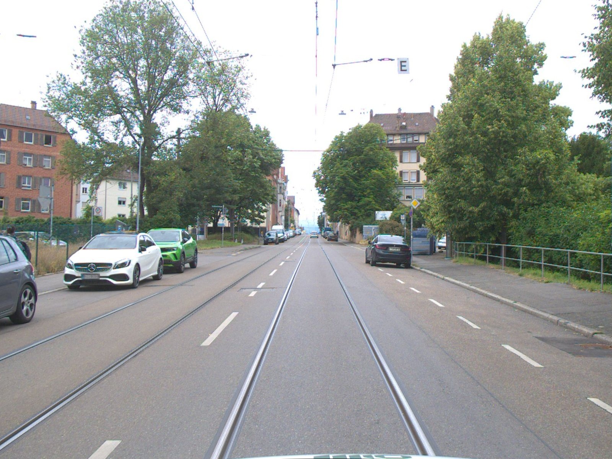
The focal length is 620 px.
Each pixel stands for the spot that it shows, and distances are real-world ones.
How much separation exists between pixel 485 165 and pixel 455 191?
164 cm

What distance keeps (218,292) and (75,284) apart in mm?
3706

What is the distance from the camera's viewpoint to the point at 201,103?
171 ft

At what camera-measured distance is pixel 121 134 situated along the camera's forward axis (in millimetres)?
59135

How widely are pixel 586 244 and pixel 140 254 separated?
13472 millimetres

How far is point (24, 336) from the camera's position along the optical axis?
357 inches

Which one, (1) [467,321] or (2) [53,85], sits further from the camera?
(2) [53,85]

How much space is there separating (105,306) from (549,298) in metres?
9.71

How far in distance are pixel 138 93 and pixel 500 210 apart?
3590cm

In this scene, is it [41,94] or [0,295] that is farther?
[41,94]

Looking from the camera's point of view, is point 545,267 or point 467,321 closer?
point 467,321

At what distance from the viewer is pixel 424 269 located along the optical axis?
1001 inches

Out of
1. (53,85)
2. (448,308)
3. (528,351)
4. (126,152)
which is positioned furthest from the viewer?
(53,85)

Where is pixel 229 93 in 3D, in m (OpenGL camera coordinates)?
(-6.34, 10.78, -51.76)

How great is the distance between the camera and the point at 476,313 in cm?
1219

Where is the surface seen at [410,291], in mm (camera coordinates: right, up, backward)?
(2765, -1553, -16164)

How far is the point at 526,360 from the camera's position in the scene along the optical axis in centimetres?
771

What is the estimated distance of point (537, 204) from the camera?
2376 cm

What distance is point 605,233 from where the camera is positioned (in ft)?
62.2

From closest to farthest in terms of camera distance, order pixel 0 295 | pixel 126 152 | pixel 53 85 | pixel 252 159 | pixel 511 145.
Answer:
1. pixel 0 295
2. pixel 511 145
3. pixel 126 152
4. pixel 53 85
5. pixel 252 159

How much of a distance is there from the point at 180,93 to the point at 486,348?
45.7 metres

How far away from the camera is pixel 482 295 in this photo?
53.1 ft

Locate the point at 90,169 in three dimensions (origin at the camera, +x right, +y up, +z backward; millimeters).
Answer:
(-17024, 4528, -49562)
